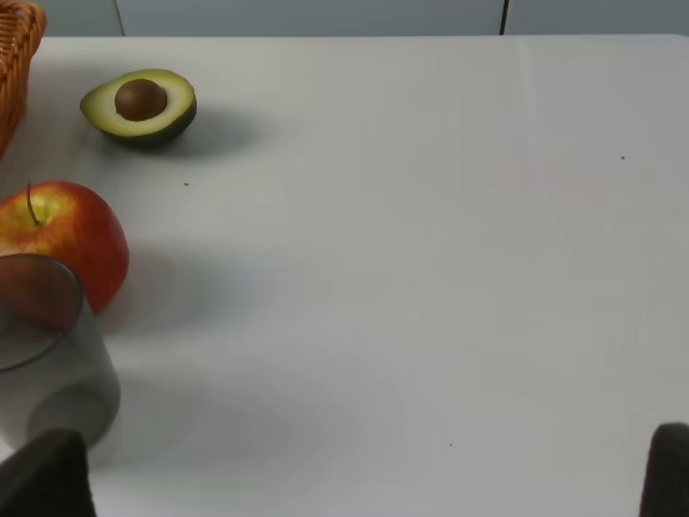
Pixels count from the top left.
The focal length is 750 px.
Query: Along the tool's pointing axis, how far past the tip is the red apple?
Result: Still 289 millimeters.
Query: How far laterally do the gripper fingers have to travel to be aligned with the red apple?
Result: Roughly 158 millimeters to the left.
